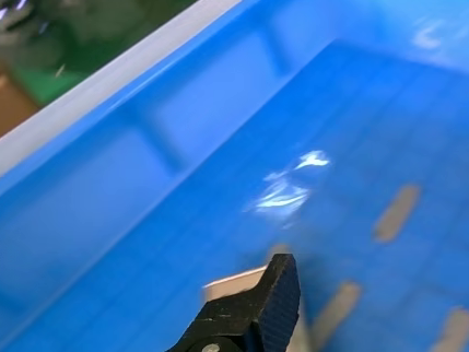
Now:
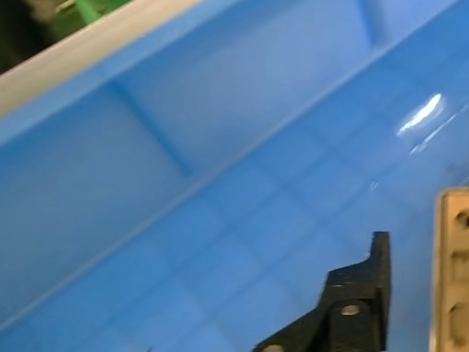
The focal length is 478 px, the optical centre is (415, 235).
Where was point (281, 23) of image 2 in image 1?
[78, 177]
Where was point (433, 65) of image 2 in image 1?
[225, 179]
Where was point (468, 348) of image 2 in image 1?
out of view
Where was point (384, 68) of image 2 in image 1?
[185, 190]
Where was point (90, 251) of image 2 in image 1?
out of view
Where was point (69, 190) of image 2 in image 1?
out of view
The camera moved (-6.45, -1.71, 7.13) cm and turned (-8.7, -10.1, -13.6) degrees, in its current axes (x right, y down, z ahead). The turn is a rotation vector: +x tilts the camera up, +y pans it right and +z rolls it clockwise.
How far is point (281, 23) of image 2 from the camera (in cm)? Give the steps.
Match in image 1: (78, 177)
Lens distortion: small
Without the rotation = (78, 177) rotated by (8.7, 10.1, 13.6) degrees = (209, 47)
Shift in x = 209 − 281 = -72 px
Pixels from centre = 209 − 415 = -206 px
Depth = (focal length × move right − pixels from centre × move ahead) ÷ shift = (478 × (-6.45) − (-206) × 7.13) ÷ (-72) = (-3083.1 − (-1468.78)) ÷ (-72) = -1614.32 ÷ (-72) = 22.4 cm
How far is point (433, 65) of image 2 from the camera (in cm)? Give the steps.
Match in image 1: (225, 179)
Lens distortion: small
Without the rotation = (225, 179) rotated by (8.7, 10.1, 13.6) degrees = (338, 75)
Shift in x = 338 − 433 = -95 px
Pixels from centre = 338 − 415 = -77 px
Depth = (focal length × move right − pixels from centre × move ahead) ÷ shift = (478 × (-6.45) − (-77) × 7.13) ÷ (-95) = (-3083.1 − (-549.01)) ÷ (-95) = -2534.09 ÷ (-95) = 26.7 cm
